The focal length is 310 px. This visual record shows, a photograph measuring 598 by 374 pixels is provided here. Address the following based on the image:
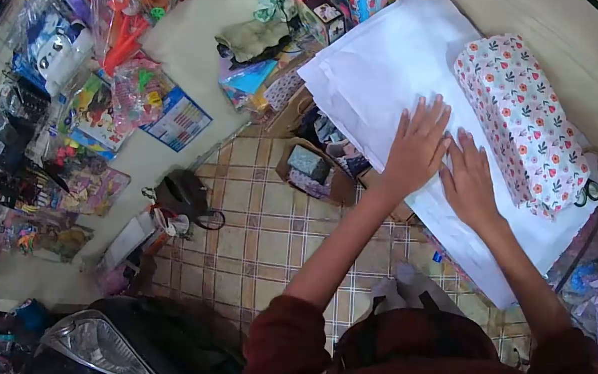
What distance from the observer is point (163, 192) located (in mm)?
1571

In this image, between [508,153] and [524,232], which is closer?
[508,153]

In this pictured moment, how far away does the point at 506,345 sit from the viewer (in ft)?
3.649

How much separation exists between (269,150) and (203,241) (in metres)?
0.622

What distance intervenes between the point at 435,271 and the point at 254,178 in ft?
3.443

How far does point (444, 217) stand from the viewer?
16.77 inches

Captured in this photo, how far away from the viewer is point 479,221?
0.375 m

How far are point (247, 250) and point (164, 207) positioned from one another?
1.706ft

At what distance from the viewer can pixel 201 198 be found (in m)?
1.707

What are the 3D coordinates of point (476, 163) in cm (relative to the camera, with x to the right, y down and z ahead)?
(26.6, -3.5, 40.9)

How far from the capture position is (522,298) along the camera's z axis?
32.7 cm

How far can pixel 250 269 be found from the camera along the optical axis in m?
1.572

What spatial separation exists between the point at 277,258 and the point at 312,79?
3.825 ft

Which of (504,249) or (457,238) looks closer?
(504,249)

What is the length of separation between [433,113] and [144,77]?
1.060 meters

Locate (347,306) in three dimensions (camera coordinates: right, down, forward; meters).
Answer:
(0.206, 0.572, 1.385)

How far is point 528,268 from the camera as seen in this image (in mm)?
330

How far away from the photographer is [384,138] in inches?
18.84

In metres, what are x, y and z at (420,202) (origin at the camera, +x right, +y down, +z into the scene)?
(0.185, 0.026, 0.446)

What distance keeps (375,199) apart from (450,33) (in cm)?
34.7
